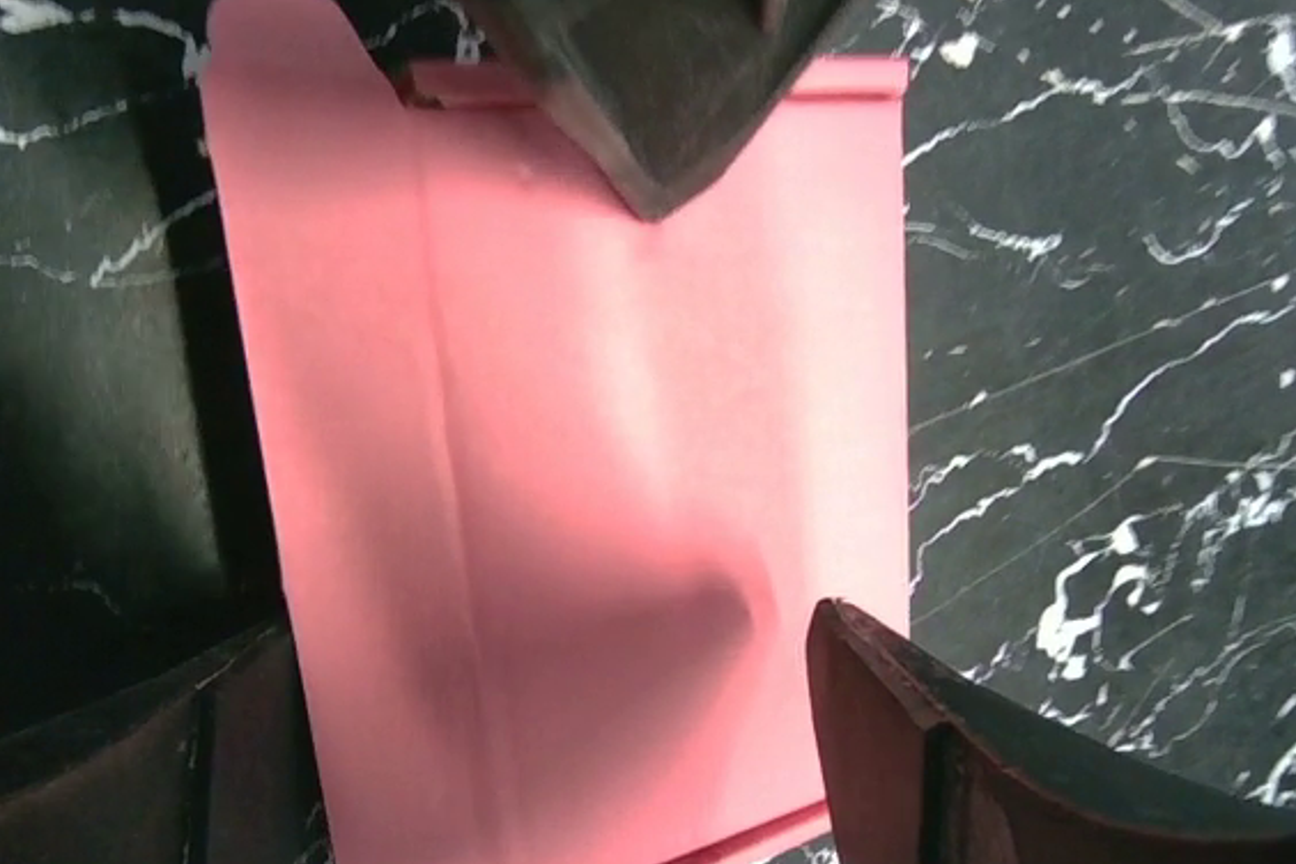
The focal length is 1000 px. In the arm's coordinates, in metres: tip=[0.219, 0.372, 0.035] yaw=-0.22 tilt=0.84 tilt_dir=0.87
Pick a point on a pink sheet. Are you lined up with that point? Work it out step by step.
Pink sheet: at (577, 396)
Spot straight below the gripper: (565, 622)
Gap right in the image ≈ 0.001 m
Gap up in the image ≈ 0.034 m
Image right, in the arm's axes = (cos(yaw), sin(yaw)) = (cos(-0.22), sin(-0.22)) = (0.976, -0.218)
Image up, in the arm's axes = (-sin(yaw), cos(yaw)) = (0.218, 0.976)
Move = gap right × image right + gap up × image up = 0.001 × (0.976, -0.218) + 0.034 × (0.218, 0.976) = (0.008, 0.033) m
Goal = tip + move = (0.219, 0.372) + (0.008, 0.033) = (0.227, 0.405) m
Length of the move = √(0.008² + 0.033²) = 0.034 m
Lined up (within 0.02 m)? 0.034 ≥ 0.02, so no
